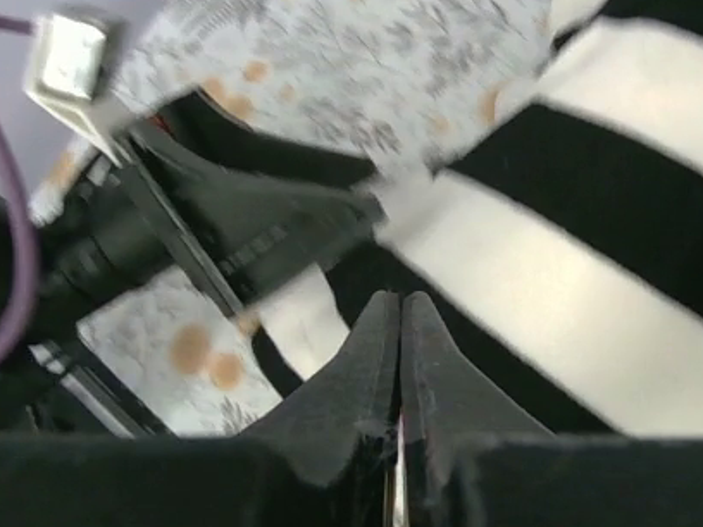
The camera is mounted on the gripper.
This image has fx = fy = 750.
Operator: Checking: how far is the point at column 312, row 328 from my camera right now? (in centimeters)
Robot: 44.1
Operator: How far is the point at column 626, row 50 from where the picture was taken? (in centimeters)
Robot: 40.5
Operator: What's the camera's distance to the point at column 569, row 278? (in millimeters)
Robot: 369
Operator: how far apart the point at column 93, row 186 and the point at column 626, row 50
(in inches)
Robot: 11.7
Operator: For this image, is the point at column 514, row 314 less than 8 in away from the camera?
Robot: nope
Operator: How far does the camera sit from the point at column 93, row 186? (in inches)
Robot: 15.2
